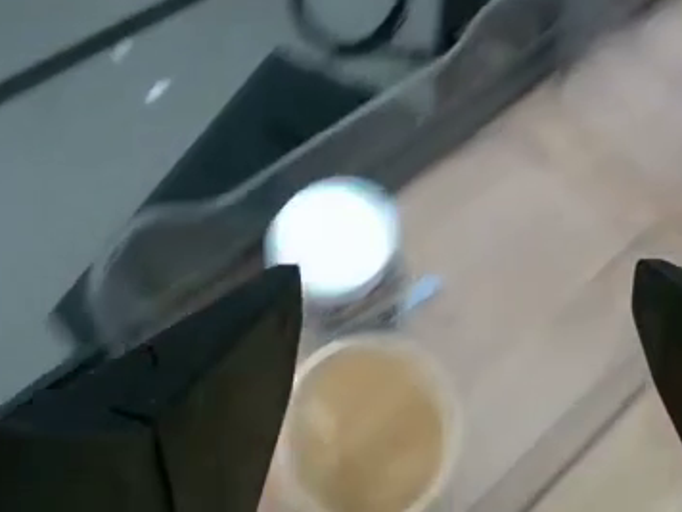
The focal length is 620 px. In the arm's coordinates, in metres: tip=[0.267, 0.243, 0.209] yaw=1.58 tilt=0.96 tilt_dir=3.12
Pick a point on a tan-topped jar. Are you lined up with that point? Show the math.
Tan-topped jar: pixel (363, 420)
Going straight down, the gripper lands at: (425, 423)
Gap right in the image ≈ -0.020 m
Gap up in the image ≈ 0.002 m
Image right, in the arm's axes = (cos(yaw), sin(yaw)) = (cos(1.58), sin(1.58)) = (-0.009, 1.000)
Image up, in the arm's axes = (-sin(yaw), cos(yaw)) = (-1.000, -0.009)
Move = gap right · image right + gap up · image up = -0.020 · (-0.009, 1.000) + 0.002 · (-1.000, -0.009) = (-0.002, -0.020) m
Target = tip + move = (0.267, 0.243) + (-0.002, -0.020) = (0.265, 0.223) m
Distance to move = √((-0.002)² + (-0.020)²) = 0.02010 m
Lined up (within 0.02 m)? 0.02010 ≥ 0.02, so no
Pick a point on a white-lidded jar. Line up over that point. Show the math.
White-lidded jar: pixel (334, 234)
Going straight down, the gripper lands at: (425, 423)
Gap right in the image ≈ -0.032 m
Gap up in the image ≈ 0.065 m
Image right, in the arm's axes = (cos(yaw), sin(yaw)) = (cos(1.58), sin(1.58)) = (-0.009, 1.000)
Image up, in the arm's axes = (-sin(yaw), cos(yaw)) = (-1.000, -0.009)
Move = gap right · image right + gap up · image up = -0.032 · (-0.009, 1.000) + 0.065 · (-1.000, -0.009) = (-0.065, -0.033) m
Target = tip + move = (0.267, 0.243) + (-0.065, -0.033) = (0.202, 0.210) m
Distance to move = √((-0.065)² + (-0.033)²) = 0.073 m
Lined up before the move (within 0.02 m)? 0.073 ≥ 0.02, so no
